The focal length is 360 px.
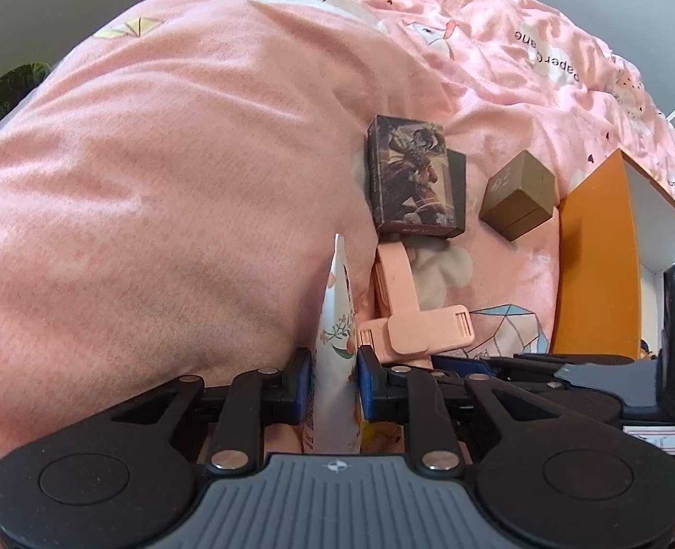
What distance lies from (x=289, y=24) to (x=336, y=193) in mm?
159

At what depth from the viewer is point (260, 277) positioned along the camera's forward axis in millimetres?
138

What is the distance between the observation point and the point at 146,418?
76 mm

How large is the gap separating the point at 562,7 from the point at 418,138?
202.1cm

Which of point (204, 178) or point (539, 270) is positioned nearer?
point (204, 178)

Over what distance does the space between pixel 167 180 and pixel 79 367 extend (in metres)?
0.072

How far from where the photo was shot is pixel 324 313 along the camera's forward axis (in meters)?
0.132

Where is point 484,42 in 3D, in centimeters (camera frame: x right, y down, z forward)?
(24.6, -38.5, 46.8)

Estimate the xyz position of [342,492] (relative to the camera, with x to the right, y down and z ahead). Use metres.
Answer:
(0.001, 0.037, 0.053)

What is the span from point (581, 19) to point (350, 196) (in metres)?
2.137

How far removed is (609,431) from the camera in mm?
56

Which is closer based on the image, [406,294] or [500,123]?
[406,294]

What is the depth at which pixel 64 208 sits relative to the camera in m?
0.087

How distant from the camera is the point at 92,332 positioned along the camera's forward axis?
81 millimetres

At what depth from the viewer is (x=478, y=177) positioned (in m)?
0.326

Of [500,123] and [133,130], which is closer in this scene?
[133,130]

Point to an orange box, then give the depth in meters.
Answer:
(594, 261), 0.271 meters

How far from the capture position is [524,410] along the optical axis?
0.253ft
